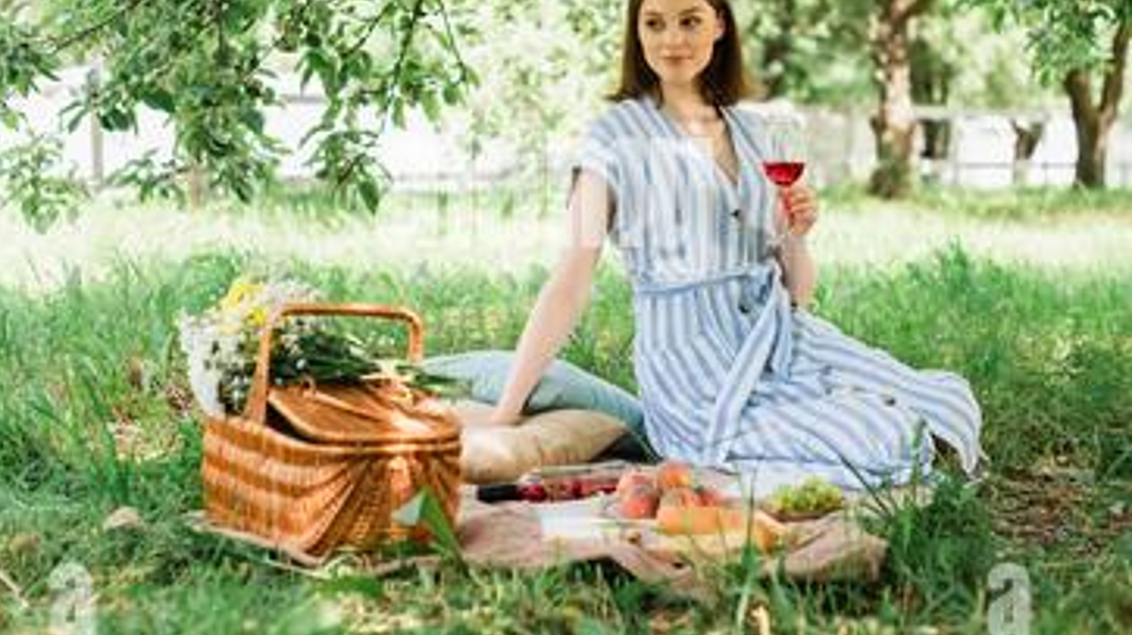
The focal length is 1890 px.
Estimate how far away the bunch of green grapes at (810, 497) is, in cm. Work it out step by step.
Endpoints: (769, 511), (841, 490)
True size ≈ 17.8 cm
Size in the image = √((841 - 769)² + (511 - 490)²) = 75 px
Depth = focal length × true size / size in the image = 1890 × 17.8 / 75 = 448.6 cm
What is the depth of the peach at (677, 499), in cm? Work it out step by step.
Endpoints: (659, 501), (701, 498)
True size ≈ 9.7 cm
Size in the image = √((701 - 659)² + (501 - 498)²) = 42 px
Depth = focal length × true size / size in the image = 1890 × 9.7 / 42 = 436.5 cm
